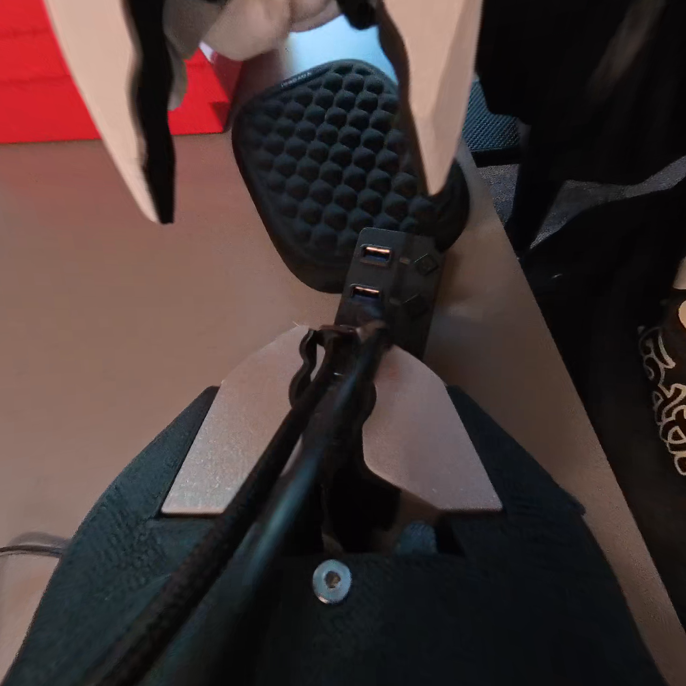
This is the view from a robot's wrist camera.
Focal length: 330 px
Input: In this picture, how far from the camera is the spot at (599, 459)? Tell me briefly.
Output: Close to 158 millimeters.
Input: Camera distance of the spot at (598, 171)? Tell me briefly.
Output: Somewhere near 249 millimeters.
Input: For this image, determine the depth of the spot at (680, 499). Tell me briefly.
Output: About 171 millimeters.
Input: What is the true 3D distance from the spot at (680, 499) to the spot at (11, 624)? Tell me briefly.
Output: It's about 353 millimeters.
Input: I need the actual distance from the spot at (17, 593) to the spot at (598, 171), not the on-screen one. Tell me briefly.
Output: ~450 millimeters
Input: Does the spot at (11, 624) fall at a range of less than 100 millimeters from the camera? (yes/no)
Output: no
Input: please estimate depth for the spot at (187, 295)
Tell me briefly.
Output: Roughly 218 millimeters.
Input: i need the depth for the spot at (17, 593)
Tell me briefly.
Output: Looks like 163 millimeters.
